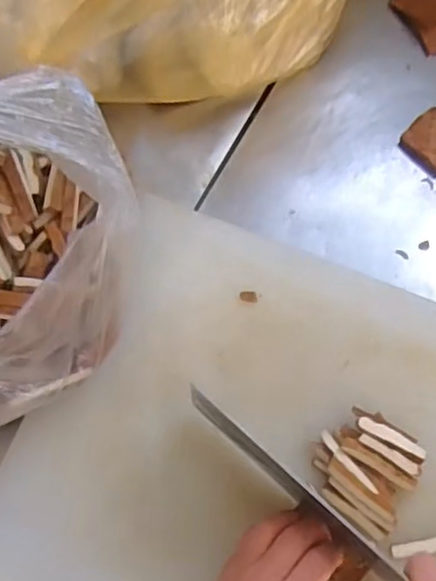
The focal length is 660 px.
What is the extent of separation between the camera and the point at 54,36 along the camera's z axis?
510 millimetres

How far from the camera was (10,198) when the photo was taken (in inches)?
20.07

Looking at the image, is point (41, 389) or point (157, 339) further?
point (157, 339)

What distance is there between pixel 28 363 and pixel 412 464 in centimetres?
29.5

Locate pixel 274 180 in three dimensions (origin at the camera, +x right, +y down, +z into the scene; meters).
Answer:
(0.052, -0.102, 0.616)

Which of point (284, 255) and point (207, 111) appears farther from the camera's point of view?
point (207, 111)

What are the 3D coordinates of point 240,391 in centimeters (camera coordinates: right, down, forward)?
(1.8, 8.2, 53.3)

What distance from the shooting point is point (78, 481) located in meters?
0.520

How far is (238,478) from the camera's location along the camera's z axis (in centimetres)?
50.8

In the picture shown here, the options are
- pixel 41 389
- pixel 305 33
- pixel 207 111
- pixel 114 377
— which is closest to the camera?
pixel 41 389

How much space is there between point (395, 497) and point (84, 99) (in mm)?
360

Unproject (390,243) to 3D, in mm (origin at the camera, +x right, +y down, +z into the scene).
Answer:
(155, -42, 591)

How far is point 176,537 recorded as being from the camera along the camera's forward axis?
0.502 meters

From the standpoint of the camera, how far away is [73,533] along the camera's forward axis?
1.670 feet

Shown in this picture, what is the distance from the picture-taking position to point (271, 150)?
62.8 centimetres

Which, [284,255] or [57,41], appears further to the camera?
[284,255]

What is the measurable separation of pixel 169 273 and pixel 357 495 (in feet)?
0.767

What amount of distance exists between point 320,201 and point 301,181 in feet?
0.088

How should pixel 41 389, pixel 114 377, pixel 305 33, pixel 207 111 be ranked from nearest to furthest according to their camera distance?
pixel 41 389 < pixel 114 377 < pixel 305 33 < pixel 207 111

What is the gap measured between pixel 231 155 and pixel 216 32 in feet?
0.379

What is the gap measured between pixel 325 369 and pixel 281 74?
0.910 feet

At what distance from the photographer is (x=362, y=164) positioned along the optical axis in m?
0.616

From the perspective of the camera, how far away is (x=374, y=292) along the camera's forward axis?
22.37 inches
